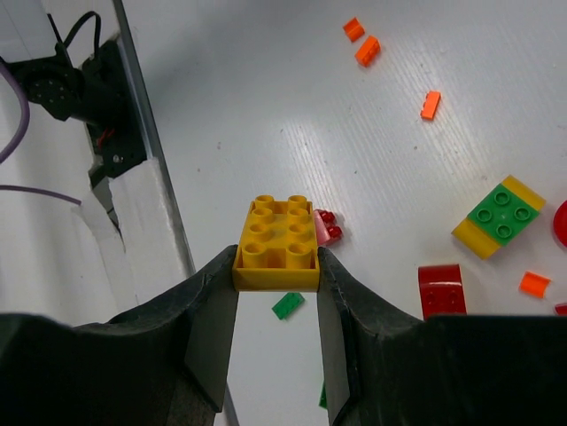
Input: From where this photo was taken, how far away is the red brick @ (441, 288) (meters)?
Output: approx. 0.269 meters
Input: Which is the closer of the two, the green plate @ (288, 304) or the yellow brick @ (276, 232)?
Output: the yellow brick
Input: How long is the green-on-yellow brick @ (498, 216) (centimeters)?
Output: approx. 6.1 centimeters
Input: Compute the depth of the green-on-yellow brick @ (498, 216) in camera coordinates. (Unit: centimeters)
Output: approx. 23.8 centimeters
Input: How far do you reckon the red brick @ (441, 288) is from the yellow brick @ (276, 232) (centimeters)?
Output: approx. 18.0 centimeters
